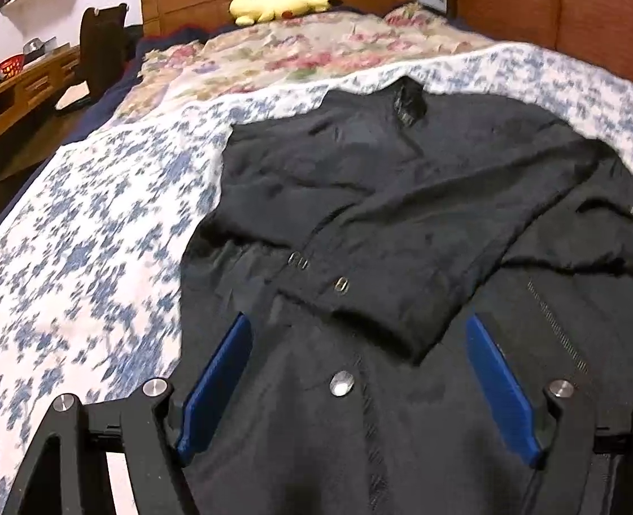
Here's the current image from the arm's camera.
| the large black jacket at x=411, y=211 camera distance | 0.273 m |
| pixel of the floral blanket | x=309, y=48 |
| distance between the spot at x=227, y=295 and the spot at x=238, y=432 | 0.108 m |
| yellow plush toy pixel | x=276, y=2 |
